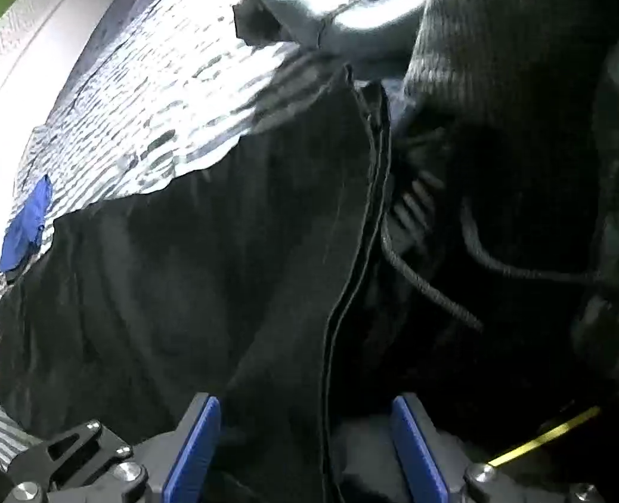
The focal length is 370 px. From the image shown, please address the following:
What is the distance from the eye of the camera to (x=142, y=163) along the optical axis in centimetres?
32.3

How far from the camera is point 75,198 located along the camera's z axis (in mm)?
429

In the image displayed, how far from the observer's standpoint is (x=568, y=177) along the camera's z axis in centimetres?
7.0

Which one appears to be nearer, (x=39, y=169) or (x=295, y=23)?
(x=295, y=23)

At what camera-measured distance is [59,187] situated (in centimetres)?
49.9

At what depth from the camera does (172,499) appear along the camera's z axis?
2.50 inches

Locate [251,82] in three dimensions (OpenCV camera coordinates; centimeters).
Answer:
(-4.3, -13.1, 26.0)

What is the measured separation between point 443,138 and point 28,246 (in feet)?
1.968

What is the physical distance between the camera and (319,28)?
0.168 metres

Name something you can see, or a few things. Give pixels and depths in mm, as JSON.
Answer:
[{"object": "dark grey trouser-like garment", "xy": [195, 298], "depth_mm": 195}]

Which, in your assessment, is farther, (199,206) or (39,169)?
(39,169)

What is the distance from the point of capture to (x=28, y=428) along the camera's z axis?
0.313 metres

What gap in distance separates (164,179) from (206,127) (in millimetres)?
55

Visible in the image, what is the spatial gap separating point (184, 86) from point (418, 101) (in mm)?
294

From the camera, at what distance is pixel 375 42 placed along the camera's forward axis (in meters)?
0.150

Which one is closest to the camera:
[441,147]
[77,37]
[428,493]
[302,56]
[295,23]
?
[428,493]

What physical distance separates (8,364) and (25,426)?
0.403 ft

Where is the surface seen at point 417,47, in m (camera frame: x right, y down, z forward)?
(0.036, -0.070, 0.107)
